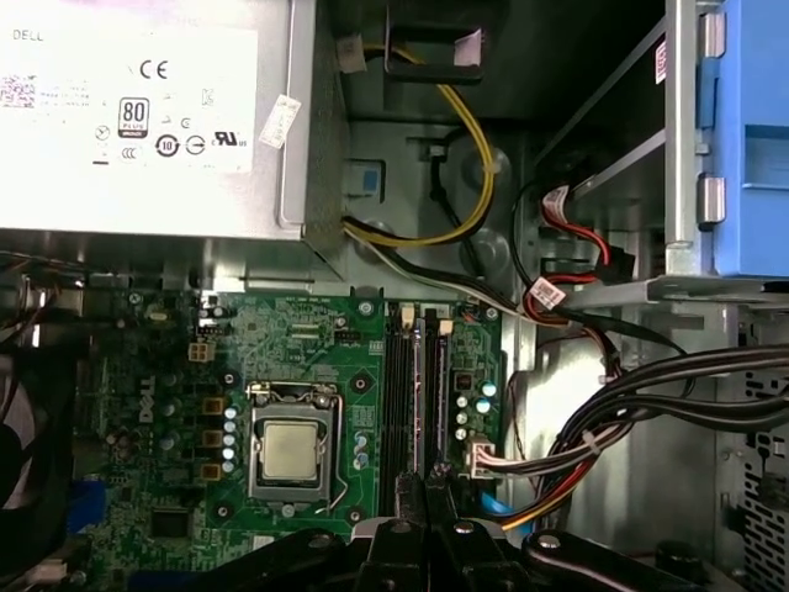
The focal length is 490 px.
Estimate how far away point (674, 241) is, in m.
0.14
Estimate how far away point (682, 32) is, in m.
0.14
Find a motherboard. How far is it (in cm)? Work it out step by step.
Position in the image: (250, 418)
Edges: (81, 440), (497, 440)
Apparent size = 497 - 81 = 416 px
True size ≈ 23.4 cm
Depth = focal length · true size / apparent size = 490 · 23.4 / 416 = 27.6 cm
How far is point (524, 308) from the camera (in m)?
0.26
